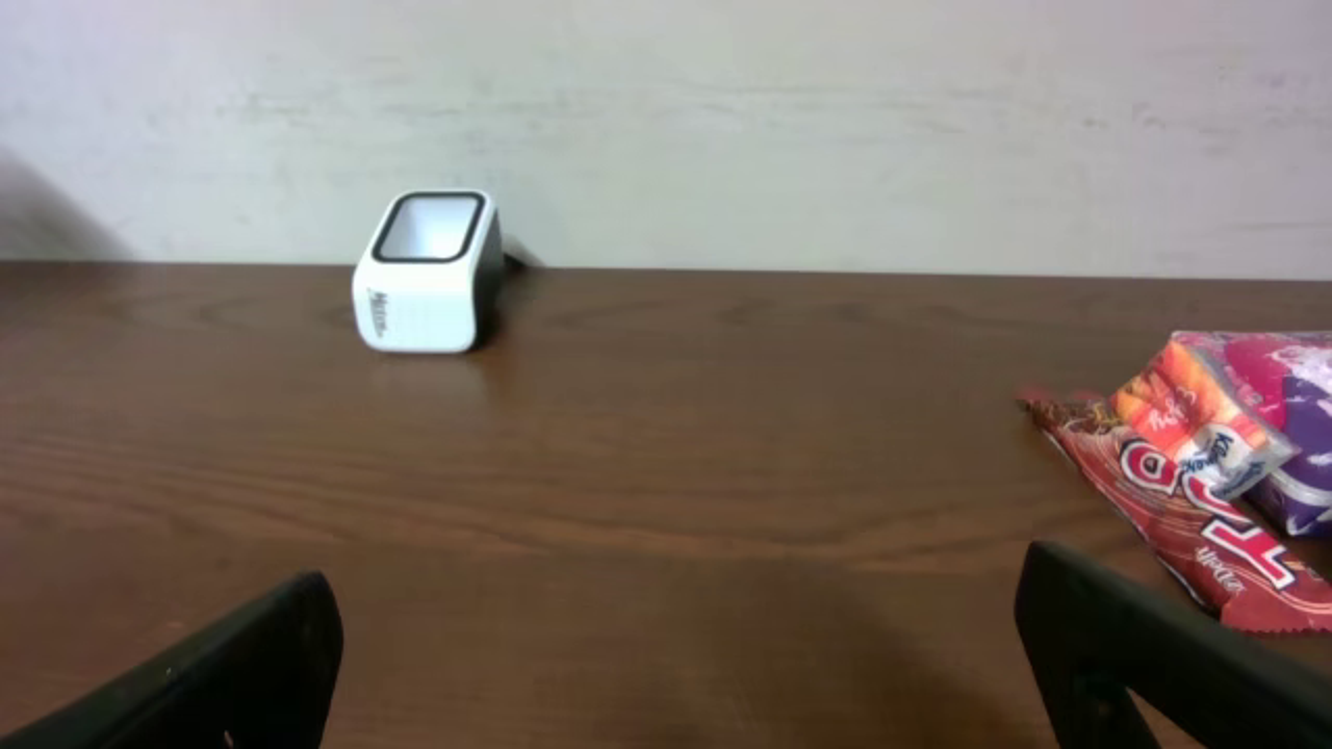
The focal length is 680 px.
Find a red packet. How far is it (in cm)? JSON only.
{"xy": [1245, 579], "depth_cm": 27.7}
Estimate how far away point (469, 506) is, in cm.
35.6
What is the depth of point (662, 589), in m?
0.31
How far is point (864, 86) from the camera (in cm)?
50.8
